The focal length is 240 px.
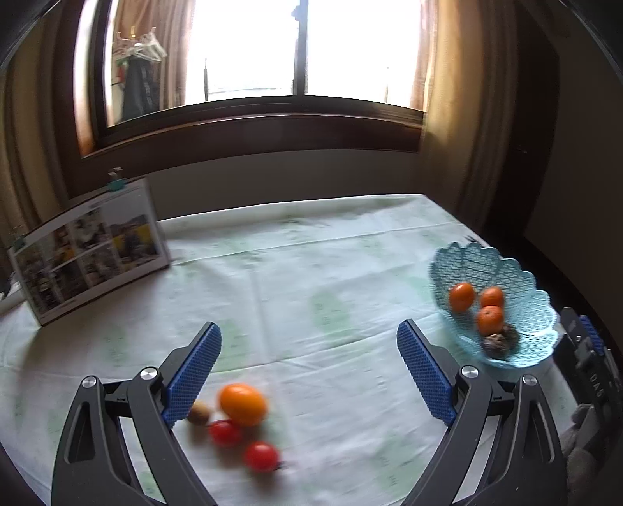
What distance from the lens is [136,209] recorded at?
278 mm

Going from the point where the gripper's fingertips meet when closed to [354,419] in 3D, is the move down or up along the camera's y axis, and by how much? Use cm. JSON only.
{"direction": "down", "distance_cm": 11.1}

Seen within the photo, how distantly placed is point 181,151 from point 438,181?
35.37 inches

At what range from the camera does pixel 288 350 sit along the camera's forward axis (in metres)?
0.235

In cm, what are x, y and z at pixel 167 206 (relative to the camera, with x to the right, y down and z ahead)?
(-43.1, -15.4, 63.2)

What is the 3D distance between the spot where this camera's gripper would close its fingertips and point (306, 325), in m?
0.138

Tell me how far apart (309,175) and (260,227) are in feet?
1.282

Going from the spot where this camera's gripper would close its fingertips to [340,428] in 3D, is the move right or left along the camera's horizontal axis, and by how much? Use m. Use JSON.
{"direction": "right", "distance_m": 0.029}

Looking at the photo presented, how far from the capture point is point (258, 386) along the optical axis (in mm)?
202

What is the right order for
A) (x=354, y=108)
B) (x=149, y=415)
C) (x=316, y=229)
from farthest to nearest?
(x=354, y=108) > (x=316, y=229) > (x=149, y=415)

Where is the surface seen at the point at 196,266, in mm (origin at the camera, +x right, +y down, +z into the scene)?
(-168, 14, 331)

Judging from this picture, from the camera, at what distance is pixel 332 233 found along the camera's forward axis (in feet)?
1.344

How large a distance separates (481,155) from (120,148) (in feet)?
4.018

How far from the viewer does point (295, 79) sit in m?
0.631

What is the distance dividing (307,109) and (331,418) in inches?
32.74

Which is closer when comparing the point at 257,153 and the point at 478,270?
the point at 478,270

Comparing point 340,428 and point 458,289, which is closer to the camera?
point 340,428

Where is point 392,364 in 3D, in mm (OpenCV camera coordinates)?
(87, 112, 221)

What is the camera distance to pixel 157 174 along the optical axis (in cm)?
57.2

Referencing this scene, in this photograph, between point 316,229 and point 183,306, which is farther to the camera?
point 316,229

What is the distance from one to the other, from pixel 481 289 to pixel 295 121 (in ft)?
2.102

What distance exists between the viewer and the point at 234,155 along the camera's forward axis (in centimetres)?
63.1

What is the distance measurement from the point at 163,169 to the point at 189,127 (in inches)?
5.69

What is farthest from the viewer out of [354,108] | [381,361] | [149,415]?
[354,108]

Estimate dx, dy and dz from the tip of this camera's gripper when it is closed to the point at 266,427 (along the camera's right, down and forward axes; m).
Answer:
(-0.037, 0.115, 0.038)

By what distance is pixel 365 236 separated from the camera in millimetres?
409

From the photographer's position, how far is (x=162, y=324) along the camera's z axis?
24.6 cm
